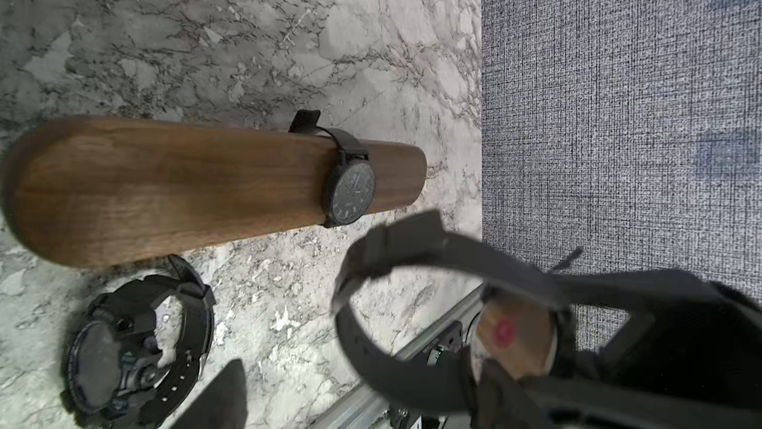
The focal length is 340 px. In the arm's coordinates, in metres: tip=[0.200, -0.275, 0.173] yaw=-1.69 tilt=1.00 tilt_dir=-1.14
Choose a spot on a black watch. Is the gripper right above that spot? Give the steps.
Black watch: at (122, 395)
Spot straight below the gripper: (157, 289)
Offset right in the image: about -0.021 m
Offset up in the image: about -0.036 m
Image right, in the arm's axes = (cos(yaw), sin(yaw)) = (cos(-1.69), sin(-1.69)) = (-0.119, -0.993)
Image up, in the arm's axes = (-sin(yaw), cos(yaw)) = (0.993, -0.119)
Move = offset right * image right + offset up * image up = -0.021 * (-0.119, -0.993) + (-0.036) * (0.993, -0.119) = (-0.033, 0.025) m
Target = tip + move = (0.200, -0.275) + (-0.033, 0.025) = (0.167, -0.250) m
Length of the move = sqrt((-0.033)^2 + 0.025^2) = 0.041 m
Lined up (within 0.02 m)? 0.041 >= 0.02, so no
